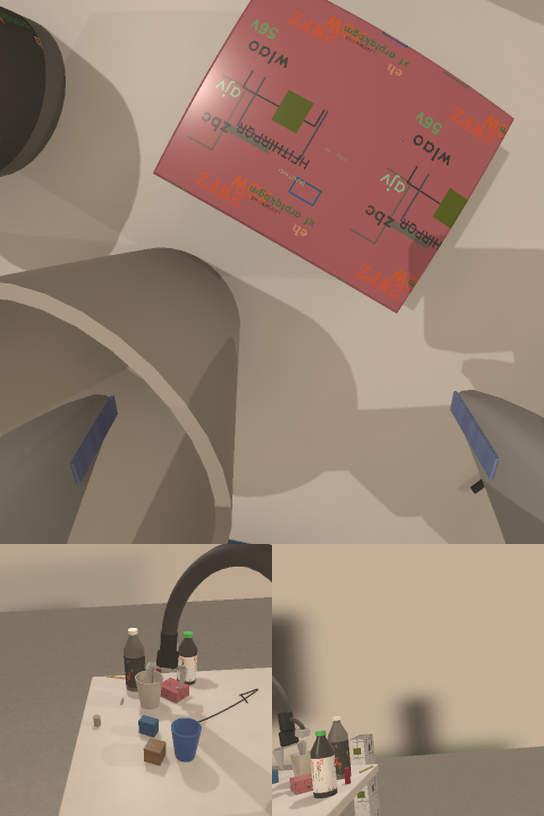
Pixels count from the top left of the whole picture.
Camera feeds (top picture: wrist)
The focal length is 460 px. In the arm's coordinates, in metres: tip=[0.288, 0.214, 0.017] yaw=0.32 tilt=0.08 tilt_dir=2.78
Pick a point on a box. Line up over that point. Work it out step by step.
Box: pixel (334, 143)
Going straight down, the gripper lands at: (294, 311)
Offset right in the image ≈ 0.013 m
Offset up in the image ≈ 0.060 m
Image right, in the arm's axes = (cos(yaw), sin(yaw)) = (cos(0.32), sin(0.32)) = (0.949, 0.315)
Image up, in the arm's axes = (-sin(yaw), cos(yaw)) = (-0.315, 0.949)
Move = offset right × image right + offset up × image up = 0.013 × (0.949, 0.315) + 0.060 × (-0.315, 0.949) = (-0.007, 0.061) m
New position = tip + move = (0.288, 0.214) + (-0.007, 0.061) = (0.281, 0.275) m
Length of the move = √((-0.007)² + 0.061²) = 0.061 m
Lined up already (within 0.02 m)? 0.061 ≥ 0.02, so no
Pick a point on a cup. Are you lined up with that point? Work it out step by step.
Cup: pixel (52, 363)
Going straight down, the gripper lands at: (294, 311)
Offset right in the image ≈ -0.080 m
Offset up in the image ≈ -0.007 m
Image right, in the arm's axes = (cos(yaw), sin(yaw)) = (cos(0.32), sin(0.32)) = (0.949, 0.315)
Image up, in the arm's axes = (-sin(yaw), cos(yaw)) = (-0.315, 0.949)
Move = offset right × image right + offset up × image up = -0.080 × (0.949, 0.315) + (-0.007) × (-0.315, 0.949) = (-0.074, -0.032) m
New position = tip + move = (0.288, 0.214) + (-0.074, -0.032) = (0.214, 0.182) m
Length of the move = √((-0.074)² + (-0.032)²) = 0.081 m
Lined up (within 0.02 m)? 0.081 ≥ 0.02, so no
